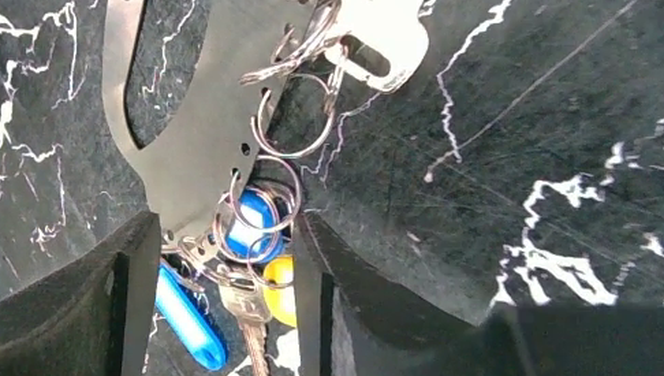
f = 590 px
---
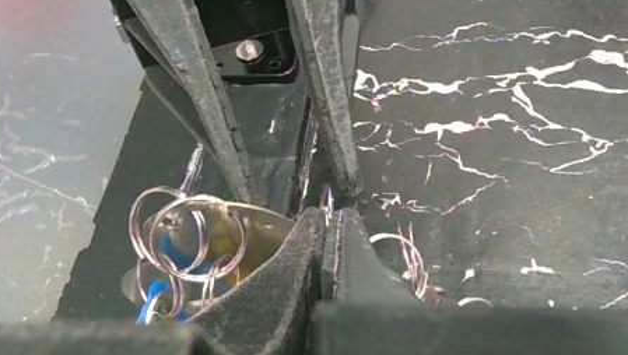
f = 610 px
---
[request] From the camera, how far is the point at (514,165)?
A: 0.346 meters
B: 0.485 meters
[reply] A
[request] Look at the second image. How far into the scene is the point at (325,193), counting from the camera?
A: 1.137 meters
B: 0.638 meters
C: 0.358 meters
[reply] C
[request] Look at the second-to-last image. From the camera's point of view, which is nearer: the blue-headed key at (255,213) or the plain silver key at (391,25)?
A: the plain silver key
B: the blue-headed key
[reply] A
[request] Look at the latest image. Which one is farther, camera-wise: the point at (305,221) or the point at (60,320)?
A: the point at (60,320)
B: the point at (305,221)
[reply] A
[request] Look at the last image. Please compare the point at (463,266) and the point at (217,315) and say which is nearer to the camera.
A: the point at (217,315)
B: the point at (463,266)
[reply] A
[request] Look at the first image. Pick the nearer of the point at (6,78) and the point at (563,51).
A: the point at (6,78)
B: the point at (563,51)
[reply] B
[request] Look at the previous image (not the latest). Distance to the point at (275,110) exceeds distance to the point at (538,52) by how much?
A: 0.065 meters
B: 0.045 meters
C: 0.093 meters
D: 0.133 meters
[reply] B
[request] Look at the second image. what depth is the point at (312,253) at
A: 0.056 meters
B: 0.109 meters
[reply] B
